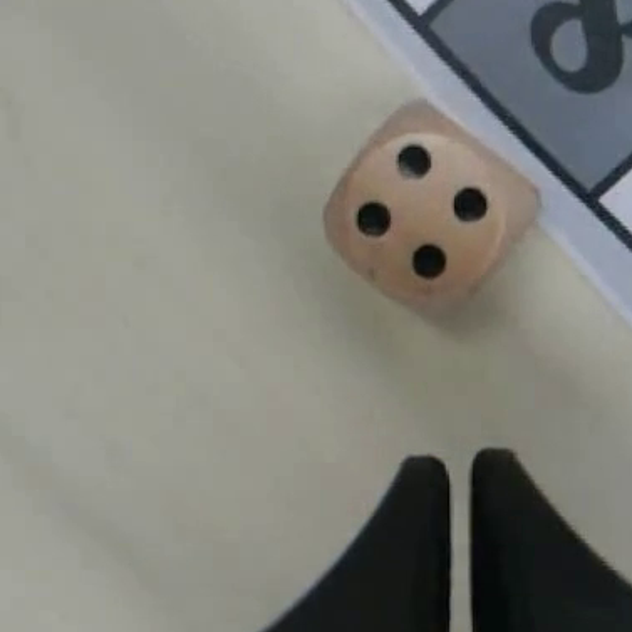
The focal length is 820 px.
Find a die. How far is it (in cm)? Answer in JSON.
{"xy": [431, 223], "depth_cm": 13.6}
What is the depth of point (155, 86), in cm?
16.5
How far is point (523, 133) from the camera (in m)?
0.16
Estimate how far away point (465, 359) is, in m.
0.17
